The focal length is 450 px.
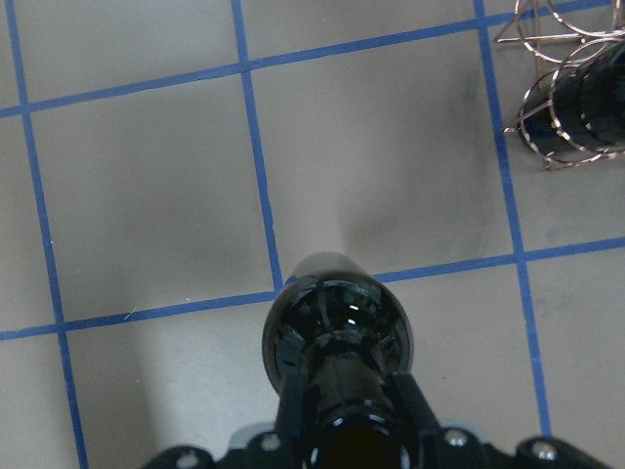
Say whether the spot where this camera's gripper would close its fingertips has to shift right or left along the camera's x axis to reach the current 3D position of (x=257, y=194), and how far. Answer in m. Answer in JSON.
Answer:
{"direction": "left", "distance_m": 0.074}

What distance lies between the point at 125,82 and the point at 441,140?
33.5 cm

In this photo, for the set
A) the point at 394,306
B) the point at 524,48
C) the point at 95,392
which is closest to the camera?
the point at 394,306

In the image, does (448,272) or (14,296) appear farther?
(14,296)

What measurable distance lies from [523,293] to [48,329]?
50.0 centimetres

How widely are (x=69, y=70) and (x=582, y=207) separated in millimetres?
548

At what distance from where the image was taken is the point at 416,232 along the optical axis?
1.500ft

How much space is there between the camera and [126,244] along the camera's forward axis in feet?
1.568

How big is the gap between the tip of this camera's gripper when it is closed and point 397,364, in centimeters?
5.6

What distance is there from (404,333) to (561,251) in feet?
1.009

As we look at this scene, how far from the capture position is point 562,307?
1.471ft

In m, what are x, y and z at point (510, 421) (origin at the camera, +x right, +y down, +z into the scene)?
(0.193, 0.191, 0.453)

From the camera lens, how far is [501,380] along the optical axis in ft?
1.488

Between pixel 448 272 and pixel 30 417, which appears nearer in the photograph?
pixel 448 272

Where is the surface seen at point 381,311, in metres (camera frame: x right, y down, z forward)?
(0.030, 0.037, 0.212)

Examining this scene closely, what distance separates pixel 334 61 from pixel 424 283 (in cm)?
24.4

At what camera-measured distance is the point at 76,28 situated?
1.569 feet

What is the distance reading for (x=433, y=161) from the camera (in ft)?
1.493

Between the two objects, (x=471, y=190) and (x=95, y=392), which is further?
(x=95, y=392)

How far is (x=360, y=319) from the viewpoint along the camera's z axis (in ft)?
0.677

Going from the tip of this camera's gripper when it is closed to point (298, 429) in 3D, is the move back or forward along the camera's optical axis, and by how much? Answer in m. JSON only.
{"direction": "back", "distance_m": 0.041}

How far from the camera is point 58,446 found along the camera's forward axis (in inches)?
19.14

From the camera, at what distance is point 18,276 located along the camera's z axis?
0.487 m

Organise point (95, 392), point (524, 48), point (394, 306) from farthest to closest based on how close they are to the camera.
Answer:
1. point (95, 392)
2. point (524, 48)
3. point (394, 306)

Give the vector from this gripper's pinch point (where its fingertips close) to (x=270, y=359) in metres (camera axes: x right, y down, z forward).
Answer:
(-0.033, 0.001, 0.056)

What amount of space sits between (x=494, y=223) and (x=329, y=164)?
0.176 m

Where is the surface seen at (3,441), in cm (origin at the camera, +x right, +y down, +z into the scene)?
(-34.6, 23.0, 49.0)
